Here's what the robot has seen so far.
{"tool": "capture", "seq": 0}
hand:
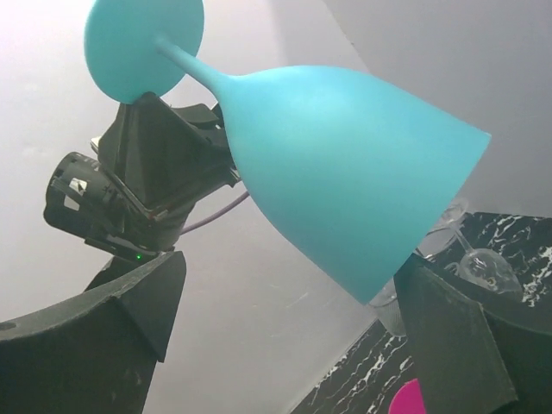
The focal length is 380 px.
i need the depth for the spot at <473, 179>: 33.4 inches.
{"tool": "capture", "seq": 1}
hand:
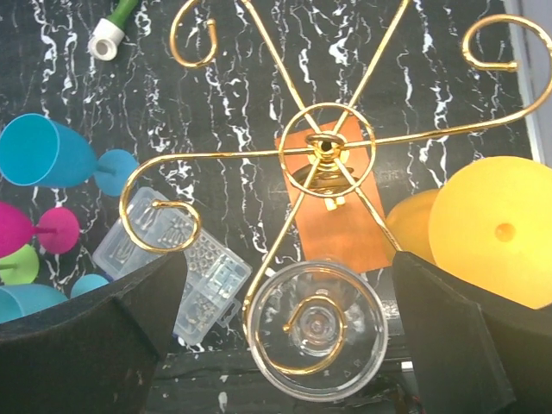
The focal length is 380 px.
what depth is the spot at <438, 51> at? 20.4 inches.
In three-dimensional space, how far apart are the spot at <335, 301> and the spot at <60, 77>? 25.2 inches.
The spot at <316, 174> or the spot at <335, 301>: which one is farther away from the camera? The spot at <316, 174>.
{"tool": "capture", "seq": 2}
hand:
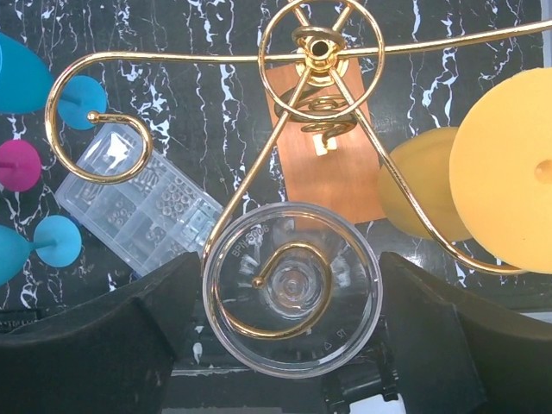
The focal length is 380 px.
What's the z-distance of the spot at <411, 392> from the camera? 4.0 inches.
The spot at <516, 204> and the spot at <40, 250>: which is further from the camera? The spot at <40, 250>.
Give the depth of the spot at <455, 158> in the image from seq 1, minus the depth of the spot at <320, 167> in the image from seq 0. 14.9 inches.
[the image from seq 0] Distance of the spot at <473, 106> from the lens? 28.0 inches.
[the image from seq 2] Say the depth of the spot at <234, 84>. 19.6 inches.
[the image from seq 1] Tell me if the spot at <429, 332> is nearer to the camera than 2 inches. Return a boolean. False
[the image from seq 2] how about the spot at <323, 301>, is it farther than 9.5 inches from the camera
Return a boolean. False
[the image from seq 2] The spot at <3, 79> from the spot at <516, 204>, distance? 17.2 inches.
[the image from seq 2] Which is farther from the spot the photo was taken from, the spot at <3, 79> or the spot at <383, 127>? The spot at <383, 127>.
